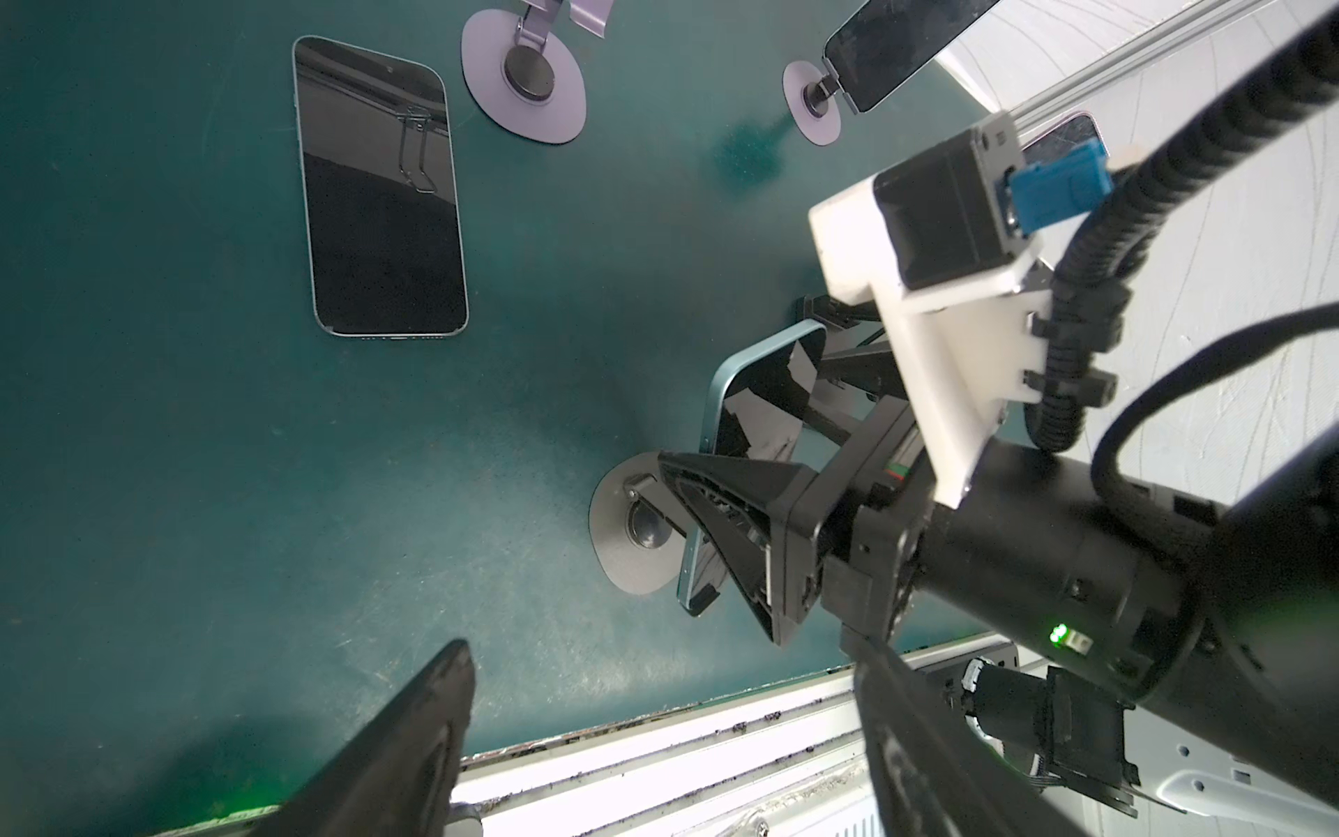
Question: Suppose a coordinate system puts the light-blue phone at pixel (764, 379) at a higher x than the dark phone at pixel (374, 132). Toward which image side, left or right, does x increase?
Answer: Right.

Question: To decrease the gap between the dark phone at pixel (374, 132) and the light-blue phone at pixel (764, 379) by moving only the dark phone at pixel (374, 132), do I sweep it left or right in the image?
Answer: Right.

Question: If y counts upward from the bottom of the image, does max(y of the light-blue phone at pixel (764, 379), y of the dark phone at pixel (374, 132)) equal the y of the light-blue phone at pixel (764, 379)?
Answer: No.

